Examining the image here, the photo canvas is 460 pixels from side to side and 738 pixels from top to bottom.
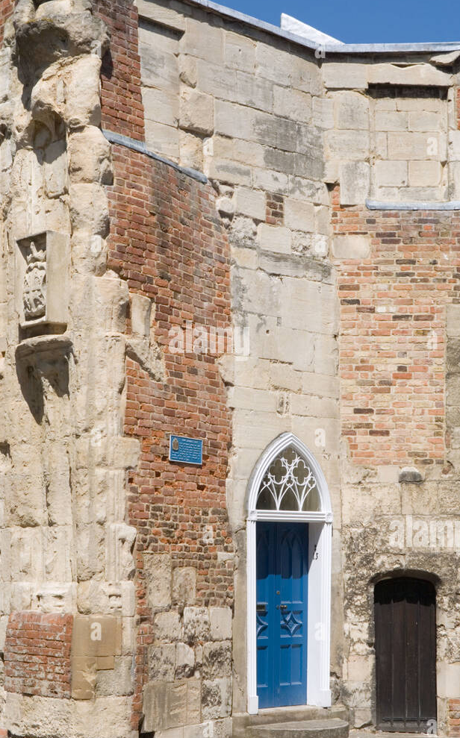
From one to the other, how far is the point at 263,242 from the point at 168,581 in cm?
389

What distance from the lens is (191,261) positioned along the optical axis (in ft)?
38.5

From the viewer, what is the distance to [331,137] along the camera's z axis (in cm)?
1349

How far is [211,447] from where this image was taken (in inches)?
461

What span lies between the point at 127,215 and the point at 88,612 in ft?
11.8

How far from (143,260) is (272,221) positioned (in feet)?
7.51

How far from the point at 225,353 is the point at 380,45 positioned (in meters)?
4.20

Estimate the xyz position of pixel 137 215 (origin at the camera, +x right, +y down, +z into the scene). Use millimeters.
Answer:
(-859, -1432, 11019)

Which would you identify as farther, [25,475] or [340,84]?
[340,84]

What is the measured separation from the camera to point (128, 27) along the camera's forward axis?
1141 cm

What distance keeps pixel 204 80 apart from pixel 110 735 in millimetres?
6548

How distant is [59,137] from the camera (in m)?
11.1

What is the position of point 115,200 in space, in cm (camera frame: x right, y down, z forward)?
(-105, -154, 1079)

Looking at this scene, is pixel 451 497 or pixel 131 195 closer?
pixel 131 195

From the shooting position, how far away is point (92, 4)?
35.9 ft

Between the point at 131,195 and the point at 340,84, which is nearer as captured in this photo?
the point at 131,195

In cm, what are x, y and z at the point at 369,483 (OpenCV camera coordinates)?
(154, 126, 1309)

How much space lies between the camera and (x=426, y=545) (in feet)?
42.7

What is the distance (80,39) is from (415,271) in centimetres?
473

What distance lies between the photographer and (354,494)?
42.9ft

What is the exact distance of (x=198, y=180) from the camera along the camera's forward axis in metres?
12.0
